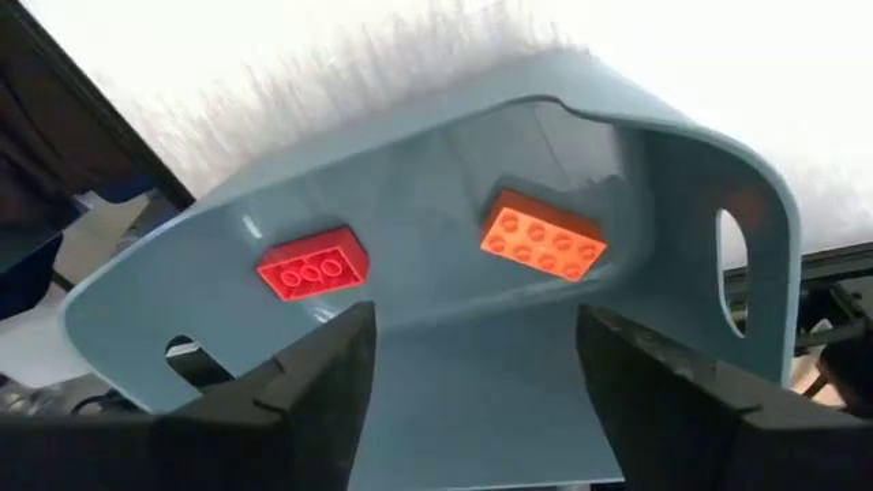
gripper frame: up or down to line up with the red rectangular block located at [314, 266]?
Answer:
Down
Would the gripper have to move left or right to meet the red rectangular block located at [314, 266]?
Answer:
Left
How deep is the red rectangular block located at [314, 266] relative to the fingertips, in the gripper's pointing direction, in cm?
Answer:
16.3cm
